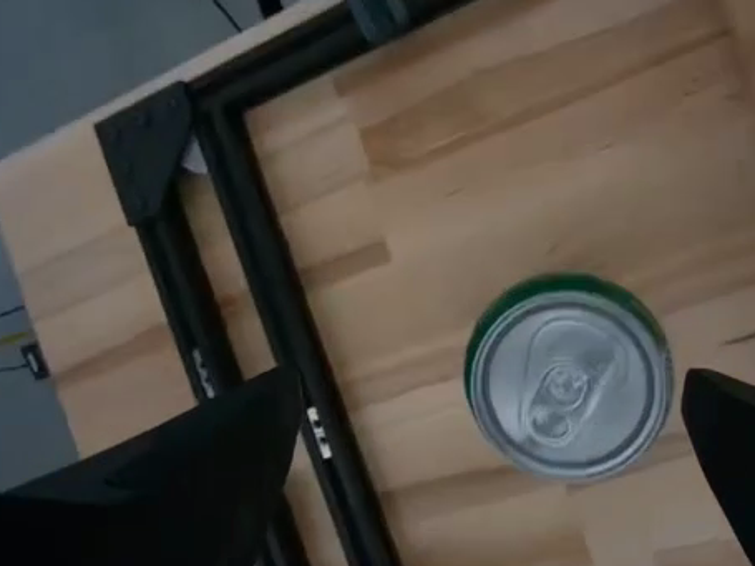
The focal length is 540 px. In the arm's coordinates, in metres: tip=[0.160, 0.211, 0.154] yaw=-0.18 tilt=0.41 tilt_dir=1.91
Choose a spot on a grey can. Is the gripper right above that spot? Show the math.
Grey can: at (569, 379)
Where the gripper would land: (525, 371)
Offset right in the picture ≈ 0.013 m
Offset up in the picture ≈ -0.002 m
Picture right, in the arm's axes = (cos(yaw), sin(yaw)) = (cos(-0.18), sin(-0.18)) = (0.984, -0.179)
Picture up, in the arm's axes = (-sin(yaw), cos(yaw)) = (0.179, 0.984)
Move = offset right * picture right + offset up * picture up = 0.013 * (0.984, -0.179) + (-0.002) * (0.179, 0.984) = (0.012, -0.004) m
New position = tip + move = (0.160, 0.211) + (0.012, -0.004) = (0.172, 0.207) m
Length of the move = sqrt(0.012^2 + (-0.004)^2) = 0.013 m
Lined up (within 0.02 m)? 0.013 < 0.02, so yes
